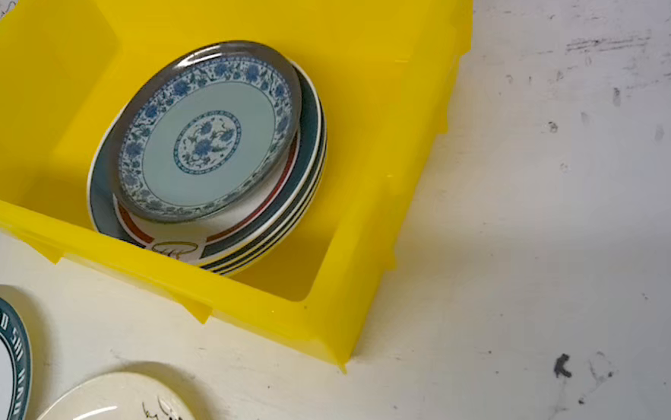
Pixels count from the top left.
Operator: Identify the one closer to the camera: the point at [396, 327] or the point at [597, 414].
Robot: The point at [597, 414].
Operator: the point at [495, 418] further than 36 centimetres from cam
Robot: No.
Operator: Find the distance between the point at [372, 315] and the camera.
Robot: About 31.1 centimetres.
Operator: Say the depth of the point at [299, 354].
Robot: About 30.8 centimetres.
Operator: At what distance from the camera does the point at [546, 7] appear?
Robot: About 40.7 centimetres.
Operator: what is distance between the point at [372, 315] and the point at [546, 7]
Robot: About 24.7 centimetres.
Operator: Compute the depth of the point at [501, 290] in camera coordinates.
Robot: About 30.4 centimetres.
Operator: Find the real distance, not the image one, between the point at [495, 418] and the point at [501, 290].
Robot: About 6.7 centimetres.
